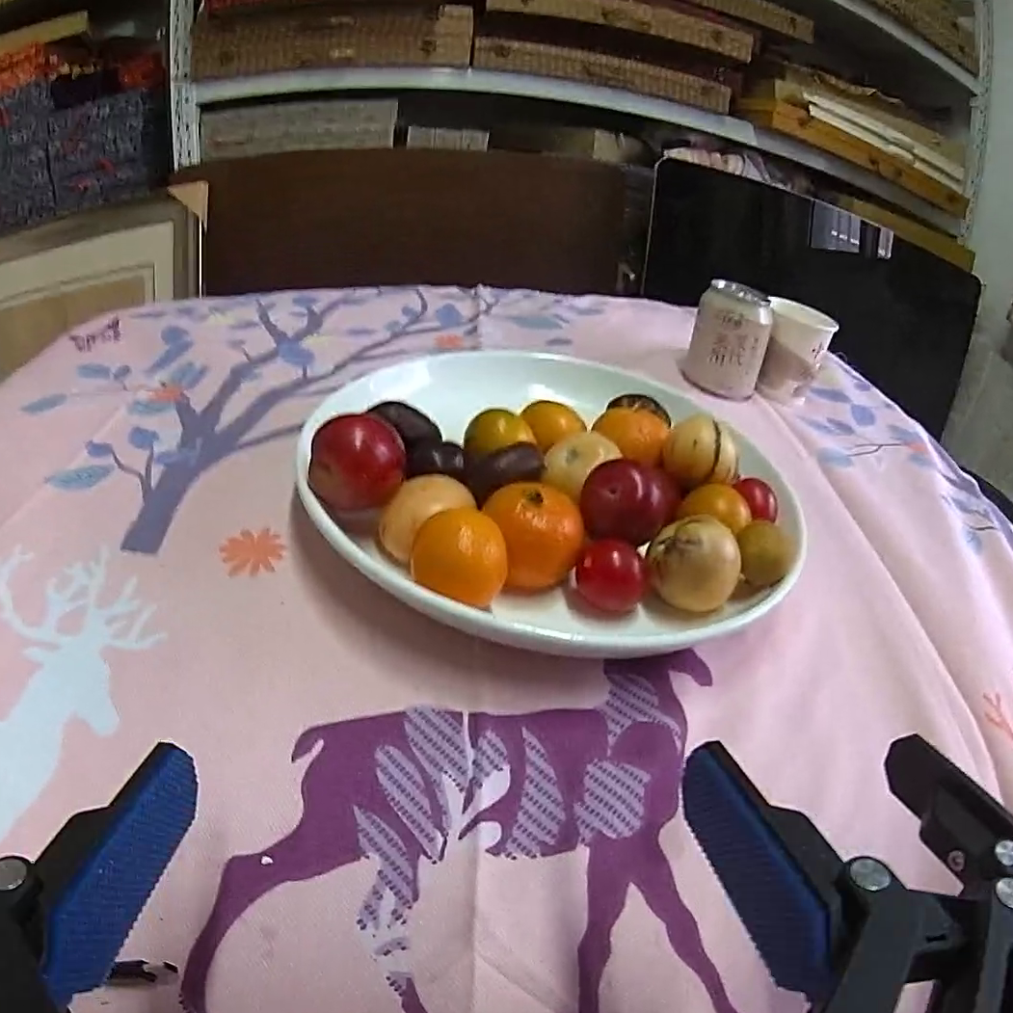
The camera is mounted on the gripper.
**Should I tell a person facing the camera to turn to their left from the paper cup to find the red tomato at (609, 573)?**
No

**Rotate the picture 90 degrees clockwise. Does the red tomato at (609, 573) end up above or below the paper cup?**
Above

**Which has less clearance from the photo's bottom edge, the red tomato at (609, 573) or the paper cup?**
The red tomato

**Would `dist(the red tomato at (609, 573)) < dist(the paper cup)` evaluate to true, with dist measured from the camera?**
Yes

